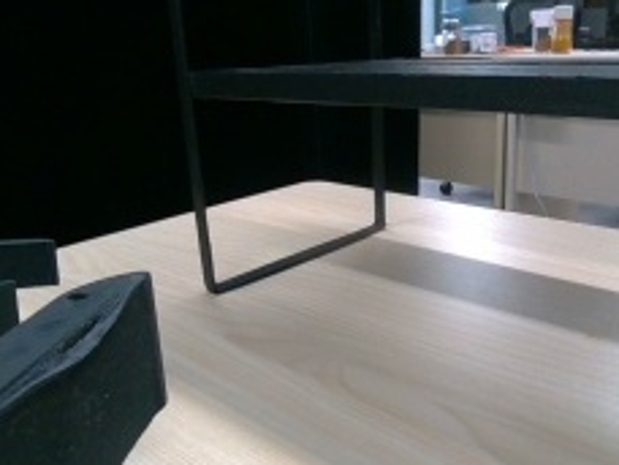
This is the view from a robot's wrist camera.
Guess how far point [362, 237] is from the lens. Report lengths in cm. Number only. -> 59.8
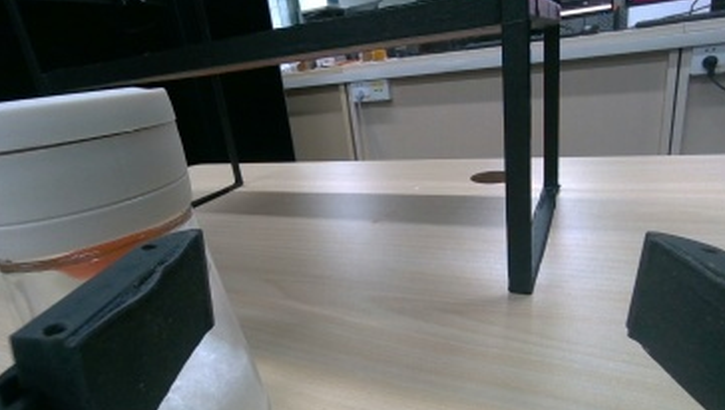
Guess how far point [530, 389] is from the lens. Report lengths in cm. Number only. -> 22.5
